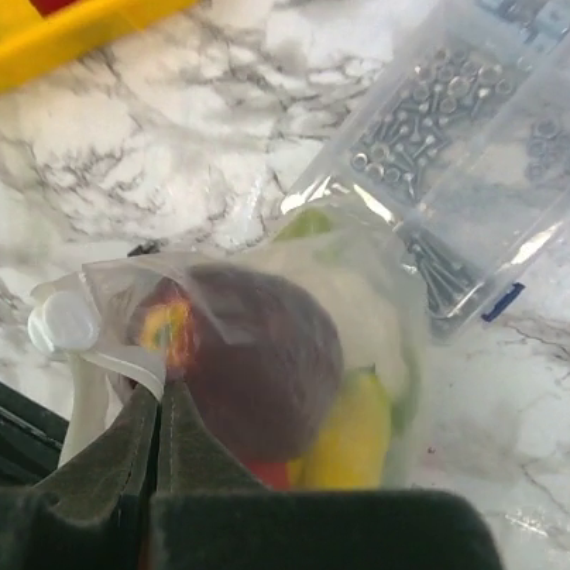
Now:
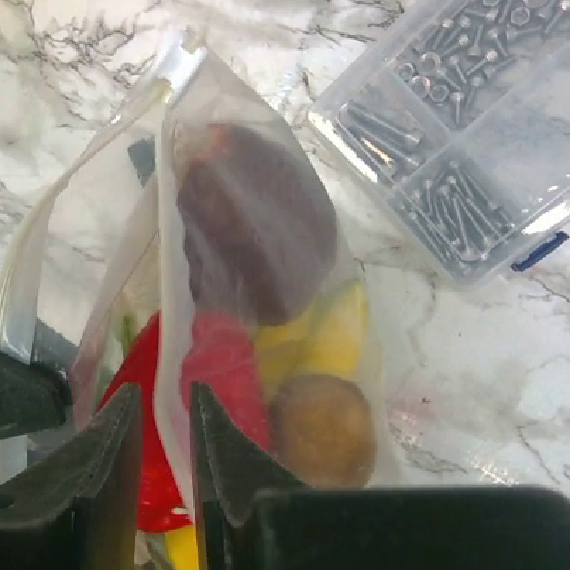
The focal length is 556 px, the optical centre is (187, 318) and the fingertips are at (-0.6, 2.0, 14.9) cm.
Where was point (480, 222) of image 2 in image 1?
[448, 281]
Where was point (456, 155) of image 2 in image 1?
[416, 226]
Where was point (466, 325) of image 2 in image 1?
[454, 375]
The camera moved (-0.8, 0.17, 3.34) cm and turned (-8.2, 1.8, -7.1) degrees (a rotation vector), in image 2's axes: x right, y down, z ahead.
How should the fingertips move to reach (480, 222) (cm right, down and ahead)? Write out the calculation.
In image 1: (448, 281)
Lens distortion: small
Without the rotation = (448, 281) rotated by (8.2, -1.8, 7.1) degrees = (438, 233)
Shift in x = 438 - 480 = -42 px
Pixels from centre = 438 - 187 = 251 px
Depth = (focal length * move right - pixels from centre * move ahead) / shift = (556 * (-0.8) - 251 * 3.34) / (-42) = (-444.8 - 838.34) / (-42) = -1283.14 / (-42) = 30.6 cm
Right of the camera ≈ 16.4 cm
Down from the camera ≈ -5.4 cm
Offset = (right, down, depth) - fingertips = (16.4, -5.4, 30.6) - (-0.6, 2.0, 14.9) = (17.0, -7.4, 15.7) cm
Is that point where the fingertips would close? no
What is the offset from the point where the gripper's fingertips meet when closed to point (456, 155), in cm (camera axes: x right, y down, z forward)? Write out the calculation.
In image 1: (416, 226)
Lens distortion: small
Without the rotation = (416, 226) rotated by (8.2, -1.8, 7.1) degrees = (417, 173)
Shift in x = 417 - 456 = -39 px
Pixels from centre = 417 - 187 = 230 px
Depth = (focal length * move right - pixels from centre * move ahead) / shift = (556 * (-0.8) - 230 * 3.34) / (-39) = (-444.8 - 768.2) / (-39) = -1213 / (-39) = 31.1 cm
Right of the camera ≈ 15.2 cm
Down from the camera ≈ -9.2 cm
Offset = (right, down, depth) - fingertips = (15.2, -9.2, 31.1) - (-0.6, 2.0, 14.9) = (15.8, -11.2, 16.2) cm
Is that point where the fingertips would close? no
